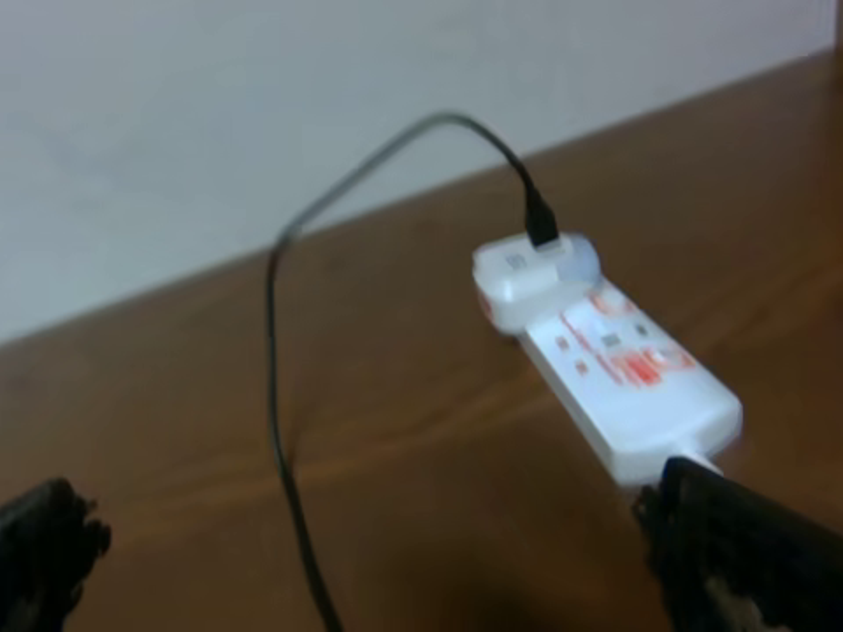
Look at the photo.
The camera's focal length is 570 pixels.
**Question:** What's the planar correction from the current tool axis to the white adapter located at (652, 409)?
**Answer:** 135 millimeters right / 76 millimeters down

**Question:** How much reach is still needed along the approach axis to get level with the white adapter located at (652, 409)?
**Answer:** 146 millimeters

